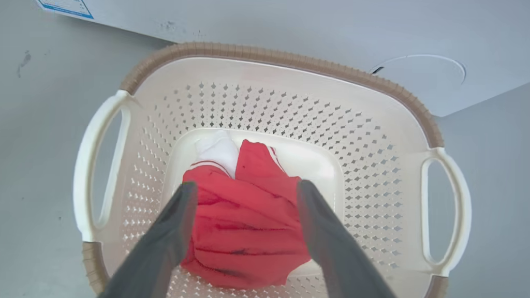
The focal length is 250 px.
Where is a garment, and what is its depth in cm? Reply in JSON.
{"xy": [243, 231], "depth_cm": 27.6}
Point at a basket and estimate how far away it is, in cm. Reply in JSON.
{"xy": [285, 58], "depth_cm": 23.6}
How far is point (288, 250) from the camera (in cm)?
26.8
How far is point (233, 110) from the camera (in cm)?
32.0
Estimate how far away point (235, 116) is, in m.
0.332
